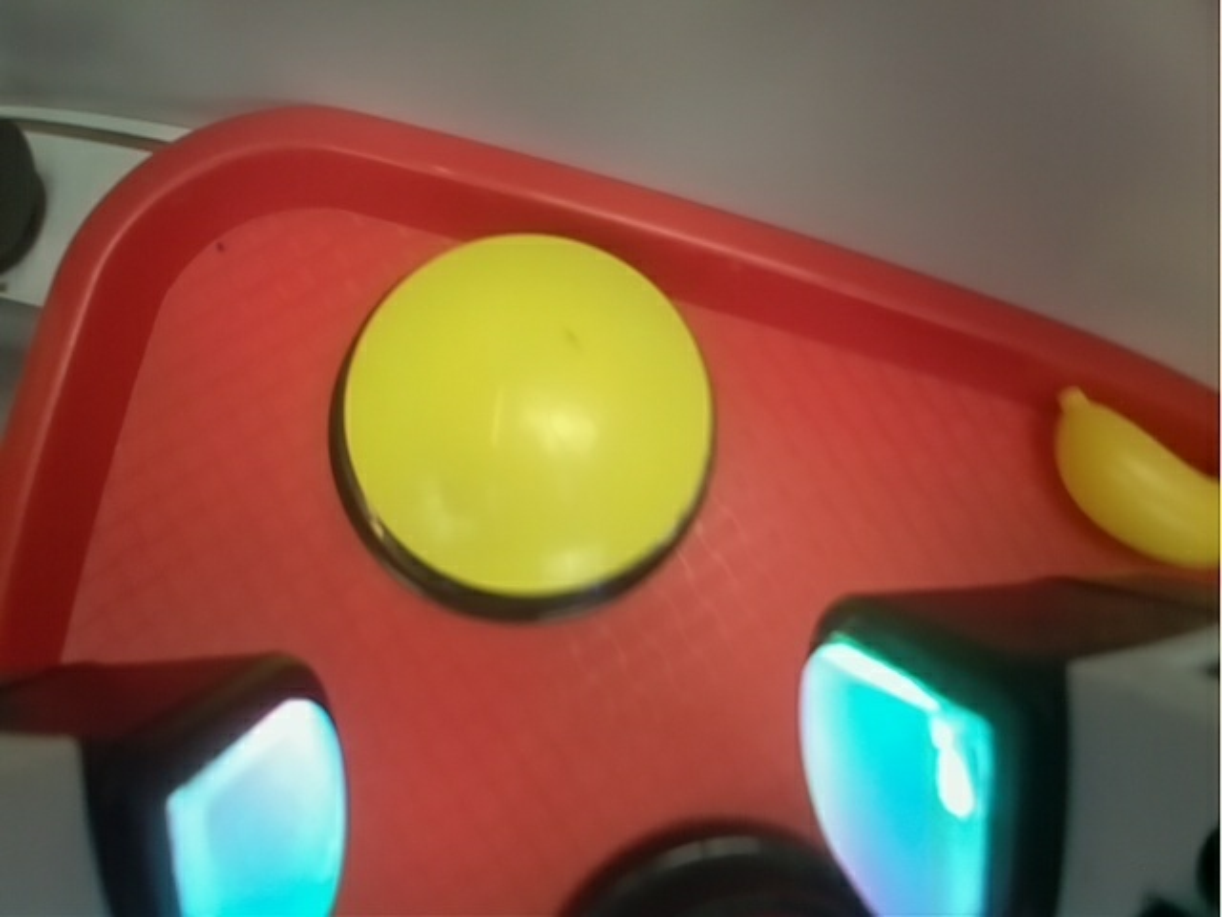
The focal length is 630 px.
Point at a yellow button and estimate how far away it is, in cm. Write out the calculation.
Location: (526, 409)
Endpoints: (335, 426), (713, 426)
Size in the image = 713 - 335 = 378 px
Real size ≈ 7.2 cm
Distance = focal length * real size / size in the image = 630 * 7.2 / 378 = 12.0 cm
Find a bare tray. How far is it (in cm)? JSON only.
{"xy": [115, 440], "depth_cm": 14.0}
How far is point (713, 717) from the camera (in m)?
0.15
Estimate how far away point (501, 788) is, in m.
0.14
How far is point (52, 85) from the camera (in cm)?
14.5
